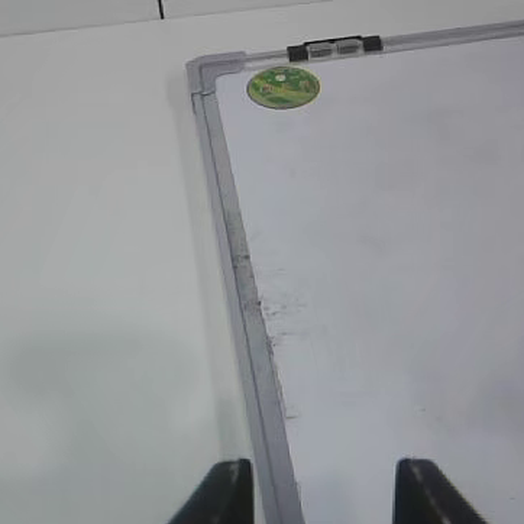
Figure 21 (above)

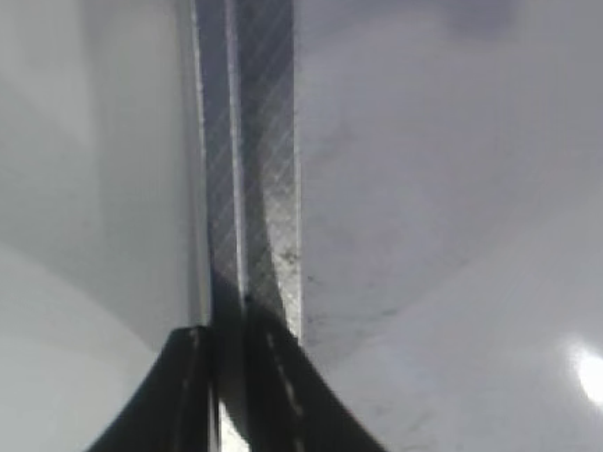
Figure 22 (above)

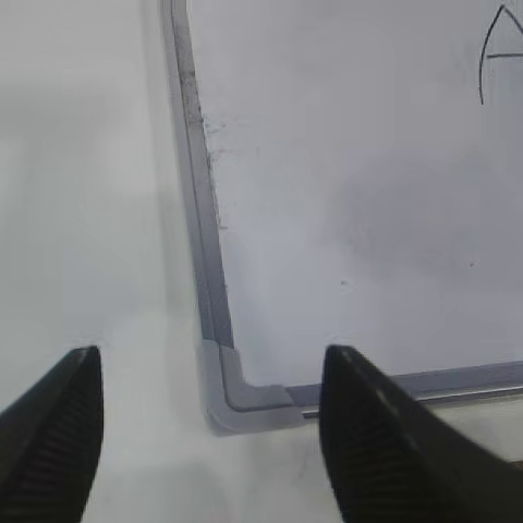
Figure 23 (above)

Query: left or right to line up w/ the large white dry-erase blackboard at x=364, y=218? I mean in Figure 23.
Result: right
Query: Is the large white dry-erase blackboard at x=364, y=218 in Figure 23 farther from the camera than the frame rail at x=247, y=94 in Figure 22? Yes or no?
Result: yes
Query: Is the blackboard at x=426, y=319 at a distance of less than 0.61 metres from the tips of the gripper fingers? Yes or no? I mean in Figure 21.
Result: yes
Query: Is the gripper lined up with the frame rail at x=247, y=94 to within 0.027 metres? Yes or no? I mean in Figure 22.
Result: no
